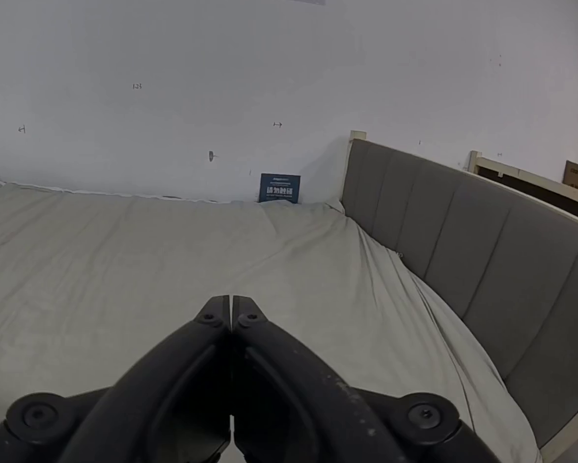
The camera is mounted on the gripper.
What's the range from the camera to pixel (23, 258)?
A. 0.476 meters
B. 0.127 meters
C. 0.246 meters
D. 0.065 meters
A

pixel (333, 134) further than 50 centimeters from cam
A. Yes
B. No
A

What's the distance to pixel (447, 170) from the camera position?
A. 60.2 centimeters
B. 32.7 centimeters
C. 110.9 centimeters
A

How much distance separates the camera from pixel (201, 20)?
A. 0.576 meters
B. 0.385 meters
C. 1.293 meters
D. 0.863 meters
D

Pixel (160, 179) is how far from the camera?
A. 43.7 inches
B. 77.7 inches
A

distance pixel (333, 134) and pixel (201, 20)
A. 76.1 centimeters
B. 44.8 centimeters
A

